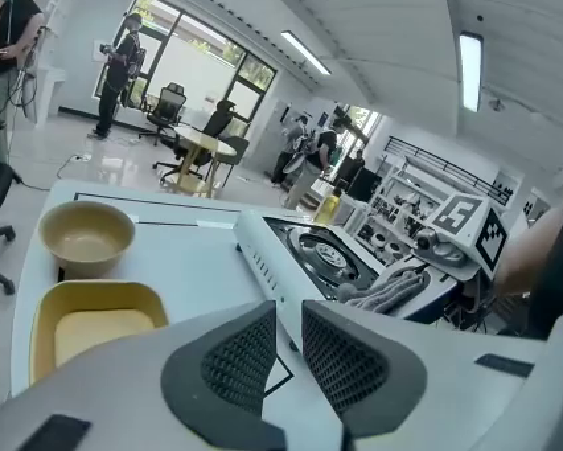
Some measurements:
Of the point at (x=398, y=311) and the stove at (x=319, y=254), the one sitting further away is the stove at (x=319, y=254).
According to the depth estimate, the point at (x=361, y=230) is 3.87 meters from the camera.
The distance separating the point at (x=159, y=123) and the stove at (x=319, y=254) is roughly 4.02 meters.
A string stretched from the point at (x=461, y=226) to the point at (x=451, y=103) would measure 4.00 meters.
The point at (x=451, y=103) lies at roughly 2.35 meters from the camera.
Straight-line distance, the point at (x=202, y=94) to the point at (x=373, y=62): 3.70 meters.
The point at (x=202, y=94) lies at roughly 3.93 meters from the camera.
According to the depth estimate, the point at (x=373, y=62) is 2.49 meters from the camera.
